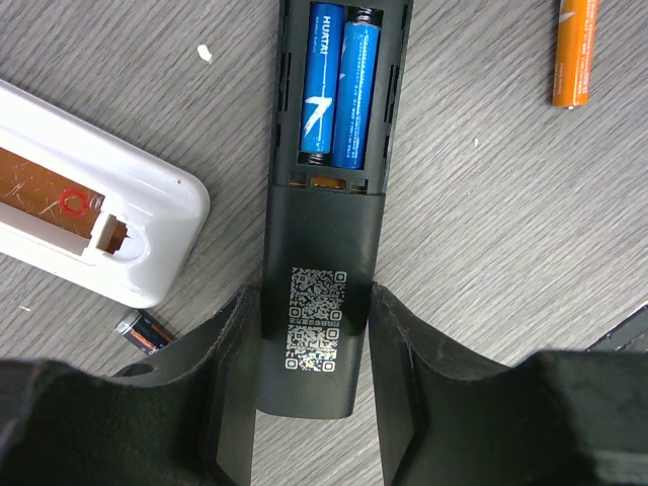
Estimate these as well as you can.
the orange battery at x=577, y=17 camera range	4.9 inches
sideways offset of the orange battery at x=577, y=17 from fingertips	3.3 inches to the right
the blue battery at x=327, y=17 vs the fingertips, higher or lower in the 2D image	higher
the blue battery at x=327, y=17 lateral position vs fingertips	0.2 inches to the right
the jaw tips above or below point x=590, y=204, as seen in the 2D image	below
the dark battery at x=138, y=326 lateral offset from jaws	2.6 inches to the left
